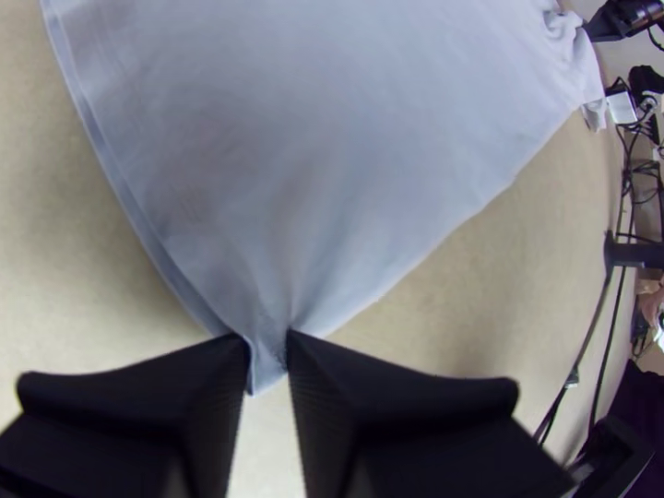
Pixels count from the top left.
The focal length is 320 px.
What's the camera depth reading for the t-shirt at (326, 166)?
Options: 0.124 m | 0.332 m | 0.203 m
0.124 m
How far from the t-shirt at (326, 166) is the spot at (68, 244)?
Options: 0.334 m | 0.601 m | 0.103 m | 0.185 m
0.103 m
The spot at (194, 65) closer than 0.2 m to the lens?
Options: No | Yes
Yes
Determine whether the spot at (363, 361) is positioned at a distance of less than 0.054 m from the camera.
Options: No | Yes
No
